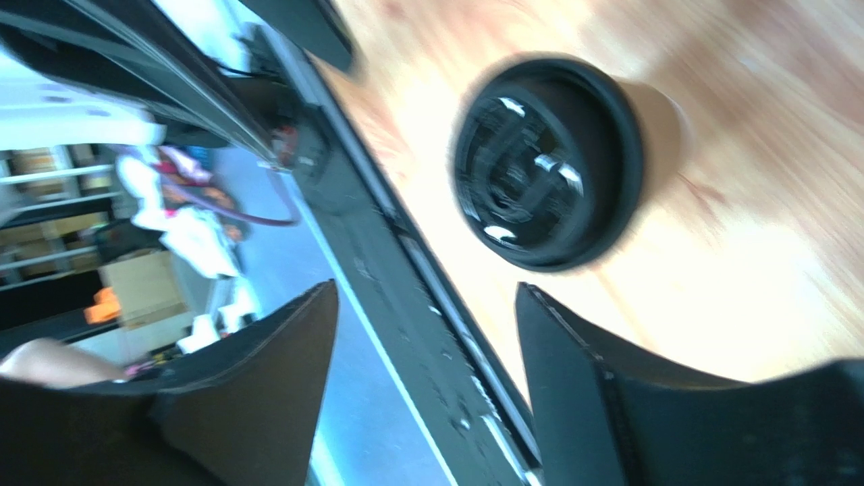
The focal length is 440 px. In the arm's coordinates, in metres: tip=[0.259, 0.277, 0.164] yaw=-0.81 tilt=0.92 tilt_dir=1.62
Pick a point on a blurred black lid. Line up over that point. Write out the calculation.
Blurred black lid: at (548, 163)
Going straight down, the gripper lands at: (510, 253)
Error right in the picture ~ 0.015 m
Error up in the picture ~ 0.040 m
Picture right, in the arm's axes = (cos(yaw), sin(yaw)) = (cos(-0.81), sin(-0.81)) = (0.689, -0.724)
Picture up, in the arm's axes = (-sin(yaw), cos(yaw)) = (0.724, 0.689)
Move = error right * picture right + error up * picture up = 0.015 * (0.689, -0.724) + 0.040 * (0.724, 0.689) = (0.039, 0.017) m
Goal = tip + move = (0.259, 0.277) + (0.039, 0.017) = (0.298, 0.294) m
Length of the move = sqrt(0.039**2 + 0.017**2) = 0.043 m
Lined up already (within 0.02 m)? 0.043 >= 0.02, so no
